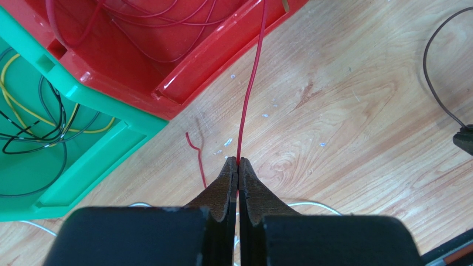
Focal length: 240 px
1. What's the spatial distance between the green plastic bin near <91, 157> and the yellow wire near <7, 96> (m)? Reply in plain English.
The Euclidean distance from the green plastic bin near <91, 157> to the yellow wire near <7, 96> measures 0.099 metres.
